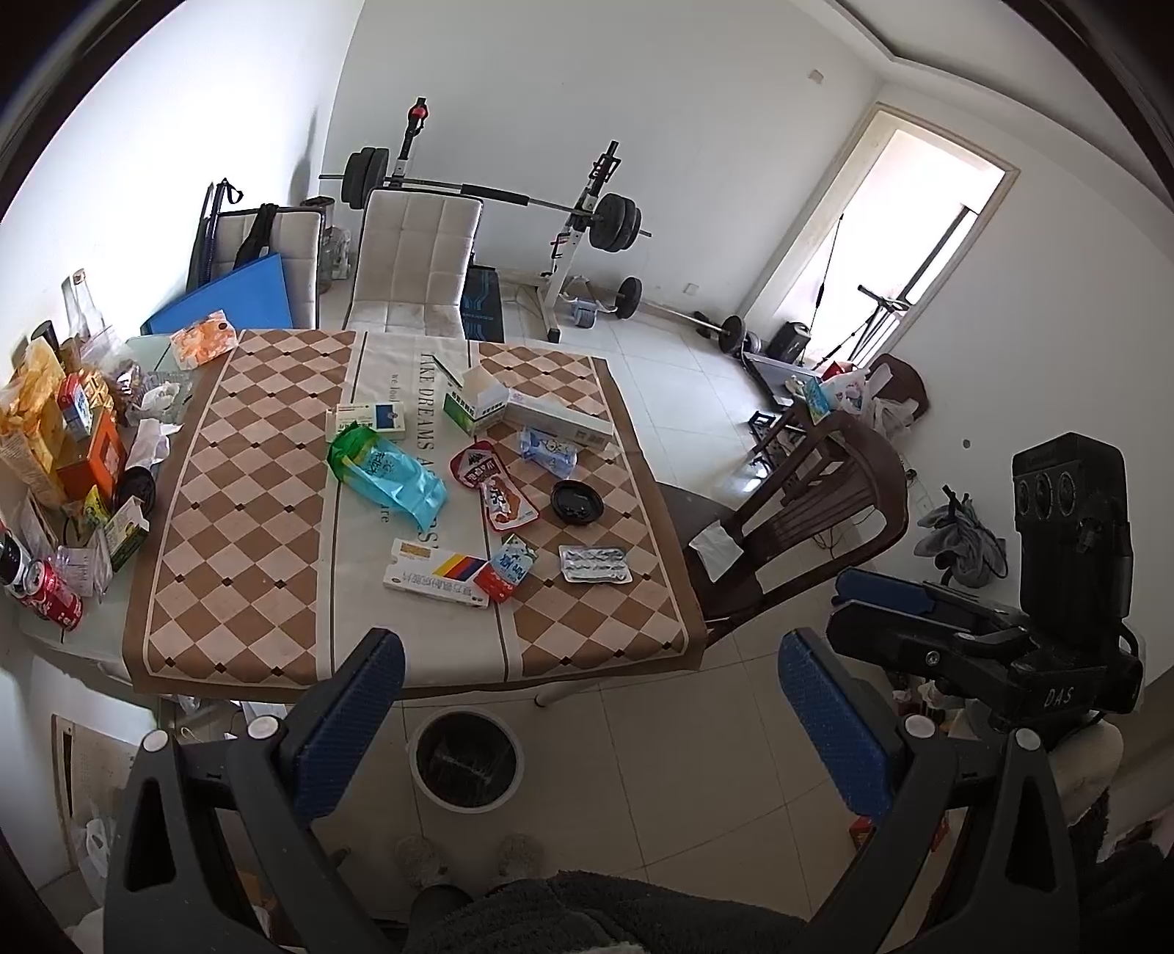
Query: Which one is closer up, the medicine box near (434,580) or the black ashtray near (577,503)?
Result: The medicine box
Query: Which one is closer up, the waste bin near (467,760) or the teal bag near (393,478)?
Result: The teal bag
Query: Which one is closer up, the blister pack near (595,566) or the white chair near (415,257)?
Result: The blister pack
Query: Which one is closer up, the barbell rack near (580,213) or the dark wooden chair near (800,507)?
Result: The dark wooden chair
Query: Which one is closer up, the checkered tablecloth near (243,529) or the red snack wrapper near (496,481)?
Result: The checkered tablecloth
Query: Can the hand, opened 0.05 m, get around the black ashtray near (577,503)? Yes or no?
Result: No
